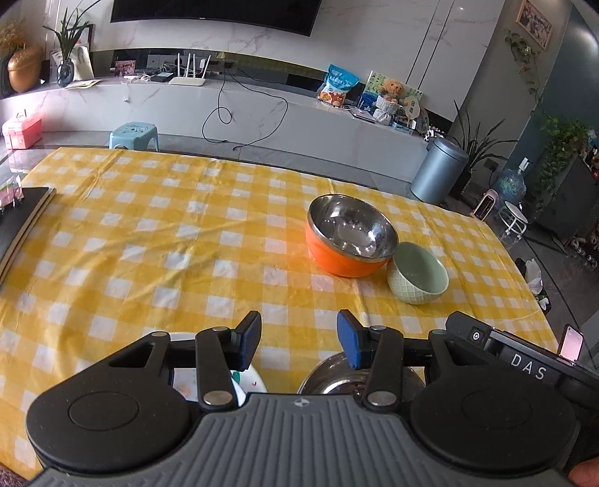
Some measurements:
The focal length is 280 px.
Q1. The pale green ceramic bowl at (418, 272) to the white decorated plate at (245, 378), how far? Give it in inches.
A1. Roughly 11.6 inches.

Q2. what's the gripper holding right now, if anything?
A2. It isn't holding anything; the jaws are open and empty.

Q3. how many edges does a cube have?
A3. A cube has 12 edges.

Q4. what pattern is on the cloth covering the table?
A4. yellow and white checks

Q5. For this image, is the white decorated plate at (245, 378) less than 20 inches away from the camera?
A5. Yes.

Q6. Camera-to-yellow-checked tablecloth at (157, 240) range? Give it in inches.
A6. 13.2 inches, roughly.

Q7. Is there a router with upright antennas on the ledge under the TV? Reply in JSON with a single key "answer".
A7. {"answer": "yes"}

Q8. Depth reading at the pale green ceramic bowl at (418, 272)? Give it in inches.
A8. I'd say 15.6 inches.

